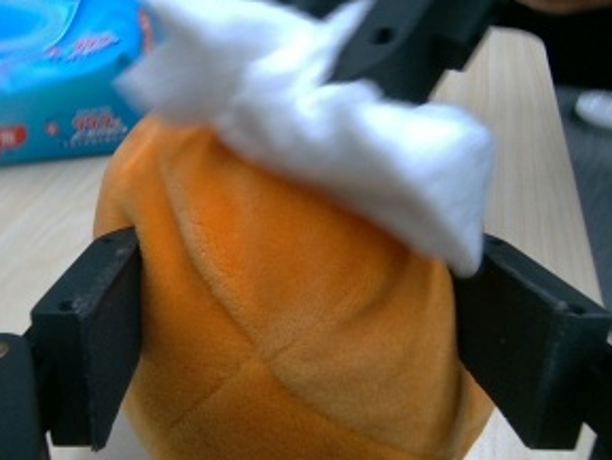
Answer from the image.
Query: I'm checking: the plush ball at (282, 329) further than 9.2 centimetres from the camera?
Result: no
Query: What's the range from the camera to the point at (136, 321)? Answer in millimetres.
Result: Somewhere near 79 millimetres.
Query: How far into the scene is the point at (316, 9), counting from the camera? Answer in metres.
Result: Roughly 0.08 metres.
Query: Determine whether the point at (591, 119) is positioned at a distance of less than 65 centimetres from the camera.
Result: no
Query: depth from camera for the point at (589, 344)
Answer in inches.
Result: It's 3 inches away.
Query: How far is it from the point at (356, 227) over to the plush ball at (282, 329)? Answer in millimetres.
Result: That's roughly 19 millimetres.
